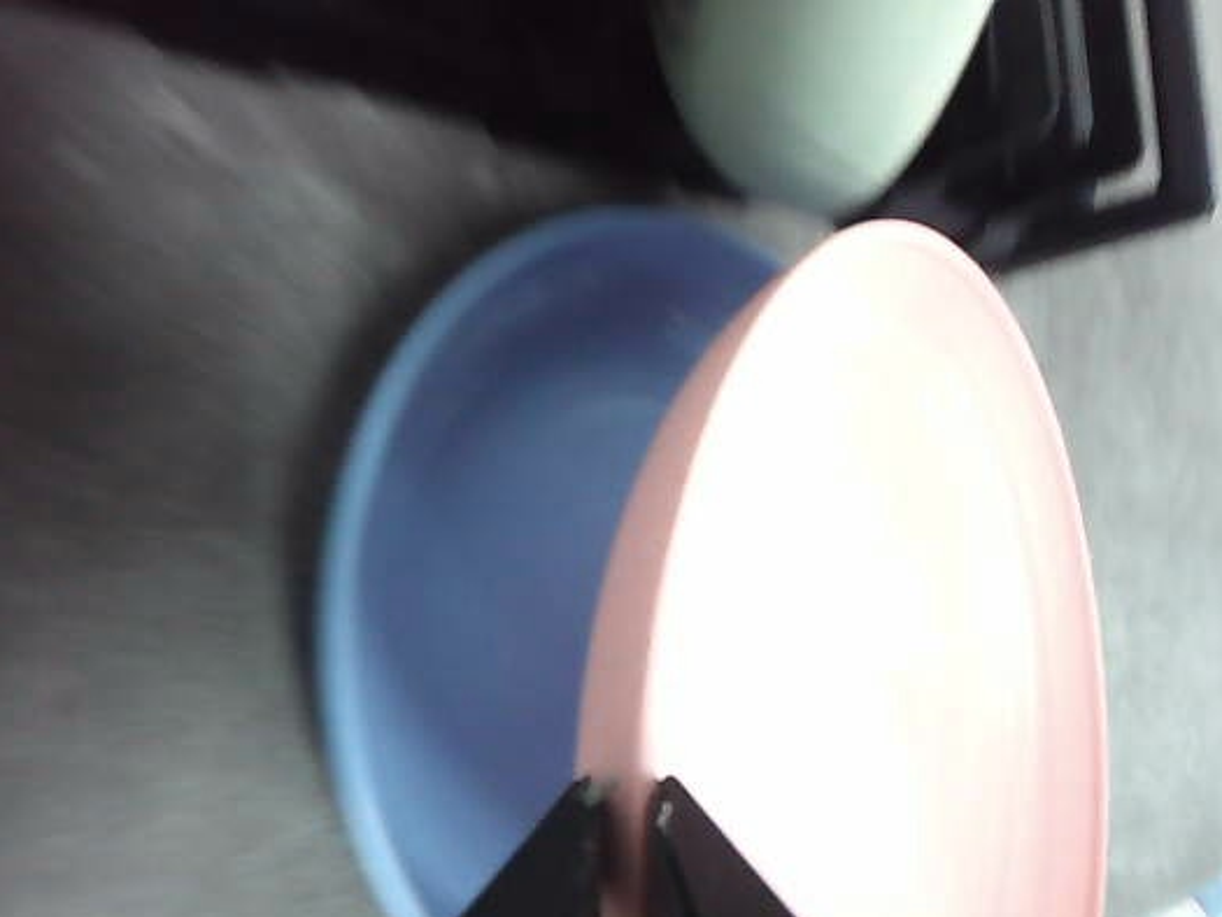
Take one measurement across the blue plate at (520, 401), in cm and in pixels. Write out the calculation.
True size: about 15.1 cm
Opposite edges: (360, 860), (622, 210)
Size in the image = sqrt((622 - 360)^2 + (860 - 210)^2) = 701 px
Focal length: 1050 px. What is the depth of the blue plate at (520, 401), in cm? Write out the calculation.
Depth = focal length * true size / size in the image = 1050 * 15.1 / 701 = 22.6 cm
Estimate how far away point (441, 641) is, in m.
0.23
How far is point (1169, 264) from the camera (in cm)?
52.0
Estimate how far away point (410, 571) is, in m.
0.23
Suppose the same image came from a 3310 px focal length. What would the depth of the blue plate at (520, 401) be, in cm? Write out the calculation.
Depth = focal length * true size / size in the image = 3310 * 15.1 / 701 = 71.3 cm
